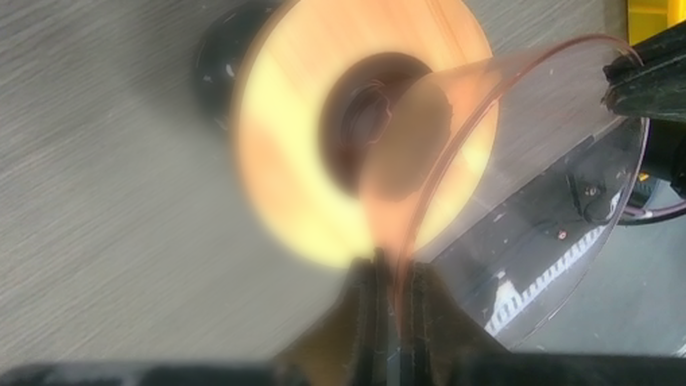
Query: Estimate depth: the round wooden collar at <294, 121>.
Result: 7.4 in
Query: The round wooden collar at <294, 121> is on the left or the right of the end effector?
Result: left
